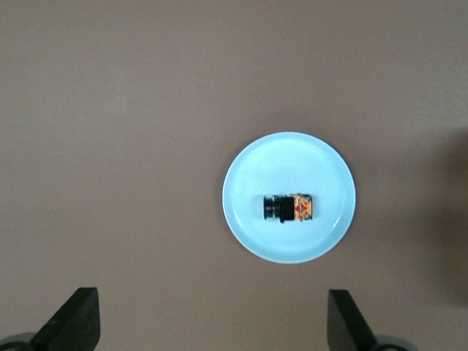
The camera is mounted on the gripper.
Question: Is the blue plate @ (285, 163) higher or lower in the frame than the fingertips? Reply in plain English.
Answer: The blue plate @ (285, 163) is higher in the frame.

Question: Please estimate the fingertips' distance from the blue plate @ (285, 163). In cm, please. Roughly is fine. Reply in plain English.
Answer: From the fingertips, the distance to the blue plate comes to 40 cm.

